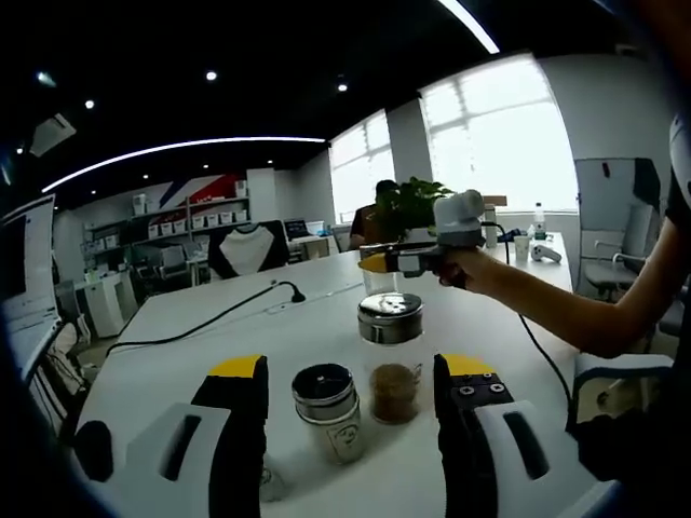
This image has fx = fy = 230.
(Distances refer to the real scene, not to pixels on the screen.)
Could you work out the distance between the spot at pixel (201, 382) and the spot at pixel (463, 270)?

409 millimeters.

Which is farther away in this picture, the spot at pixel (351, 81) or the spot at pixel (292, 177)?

The spot at pixel (292, 177).

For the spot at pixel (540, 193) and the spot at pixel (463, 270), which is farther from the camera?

The spot at pixel (540, 193).

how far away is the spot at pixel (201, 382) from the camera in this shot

237 millimeters.

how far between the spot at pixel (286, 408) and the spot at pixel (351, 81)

3410 millimeters.

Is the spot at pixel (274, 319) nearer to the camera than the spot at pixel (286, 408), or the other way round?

The spot at pixel (286, 408).

